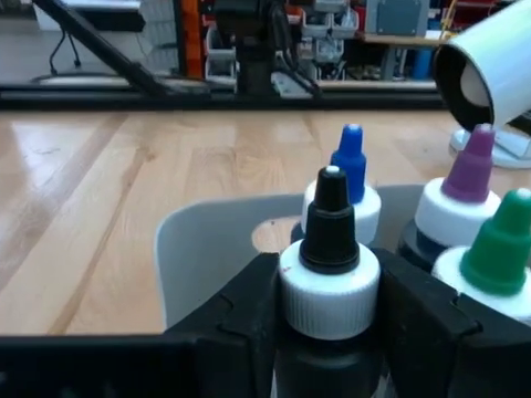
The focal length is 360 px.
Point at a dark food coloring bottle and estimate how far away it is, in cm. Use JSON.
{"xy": [329, 357], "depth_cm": 8.3}
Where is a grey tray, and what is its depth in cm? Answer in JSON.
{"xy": [204, 249], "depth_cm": 14.7}
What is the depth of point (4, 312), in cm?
19.7
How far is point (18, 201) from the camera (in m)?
0.291
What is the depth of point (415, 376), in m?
0.076
